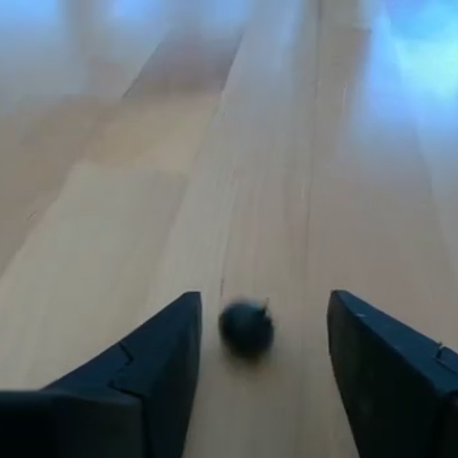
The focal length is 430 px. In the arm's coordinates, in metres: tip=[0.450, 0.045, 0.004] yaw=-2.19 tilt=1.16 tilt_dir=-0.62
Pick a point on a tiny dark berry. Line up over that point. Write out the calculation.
Tiny dark berry: pixel (247, 327)
Going straight down, the gripper lands at: (267, 319)
Gap right in the picture ≈ -0.005 m
Gap up in the picture ≈ -0.003 m
Picture right, in the arm's axes = (cos(yaw), sin(yaw)) = (cos(-2.19), sin(-2.19)) = (-0.580, -0.814)
Picture up, in the arm's axes = (-sin(yaw), cos(yaw)) = (0.814, -0.580)
Move = gap right × picture right + gap up × picture up = -0.005 × (-0.580, -0.814) + (-0.003) × (0.814, -0.580) = (0.000, 0.006) m
New position = tip + move = (0.450, 0.045) + (0.000, 0.006) = (0.450, 0.051) m
Distance to move = √(0.000² + 0.006²) = 0.006 m
Lined up to begin with (within 0.02 m)? 0.006 < 0.02, so yes
